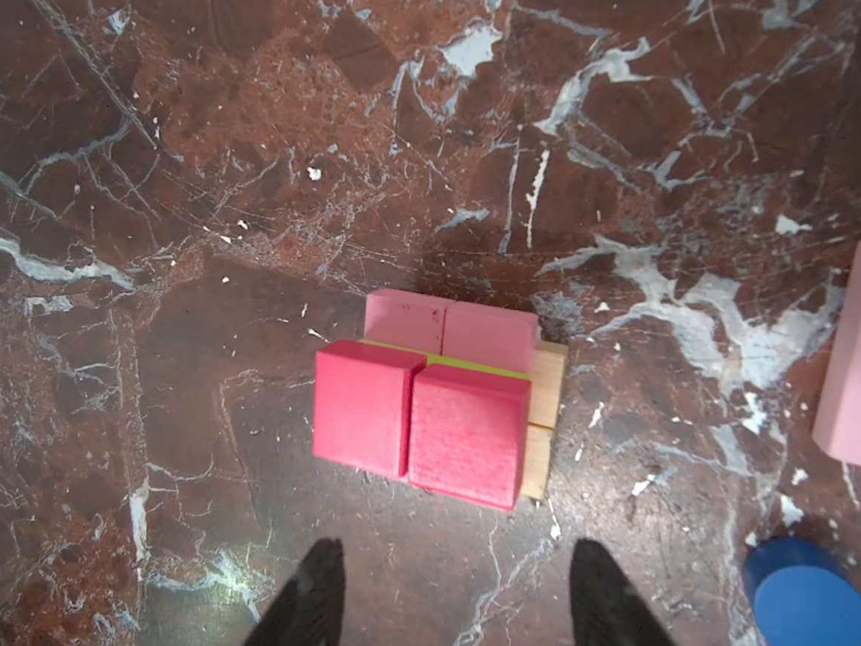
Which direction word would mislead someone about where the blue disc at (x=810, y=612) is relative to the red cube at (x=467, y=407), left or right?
left
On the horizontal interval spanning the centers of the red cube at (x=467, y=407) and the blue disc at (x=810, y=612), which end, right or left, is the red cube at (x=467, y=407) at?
left
